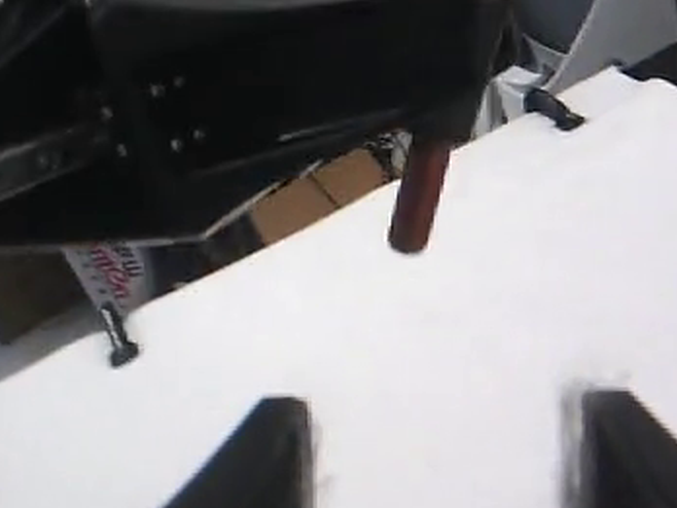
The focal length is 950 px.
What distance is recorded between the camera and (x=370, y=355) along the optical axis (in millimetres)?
643

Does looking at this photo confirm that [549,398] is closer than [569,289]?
Yes

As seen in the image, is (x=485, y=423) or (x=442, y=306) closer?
(x=485, y=423)

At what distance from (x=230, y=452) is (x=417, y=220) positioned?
0.392ft

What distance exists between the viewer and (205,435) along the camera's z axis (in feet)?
2.090

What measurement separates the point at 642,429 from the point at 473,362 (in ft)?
1.644

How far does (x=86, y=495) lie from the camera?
0.633m

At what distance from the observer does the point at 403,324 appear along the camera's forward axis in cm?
65.7

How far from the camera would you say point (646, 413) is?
0.343 feet

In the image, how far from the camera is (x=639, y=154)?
719 mm

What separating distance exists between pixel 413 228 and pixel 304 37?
0.051 metres

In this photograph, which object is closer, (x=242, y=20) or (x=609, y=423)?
(x=609, y=423)

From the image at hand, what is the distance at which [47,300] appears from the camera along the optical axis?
2.369m

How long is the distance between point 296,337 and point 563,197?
225 mm

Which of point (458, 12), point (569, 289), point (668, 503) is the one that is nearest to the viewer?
point (668, 503)

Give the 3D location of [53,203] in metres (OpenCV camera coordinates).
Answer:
(-0.055, -0.010, 0.192)

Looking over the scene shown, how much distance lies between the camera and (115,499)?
0.619 meters

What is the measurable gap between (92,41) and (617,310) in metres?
0.456

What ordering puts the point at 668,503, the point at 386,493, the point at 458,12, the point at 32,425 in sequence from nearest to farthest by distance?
the point at 668,503 → the point at 458,12 → the point at 386,493 → the point at 32,425

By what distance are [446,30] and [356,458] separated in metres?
0.416

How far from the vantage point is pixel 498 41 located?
19.0cm

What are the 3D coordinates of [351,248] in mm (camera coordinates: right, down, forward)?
(10, -5, 758)

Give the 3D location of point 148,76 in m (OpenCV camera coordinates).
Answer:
(-0.038, -0.036, 0.197)
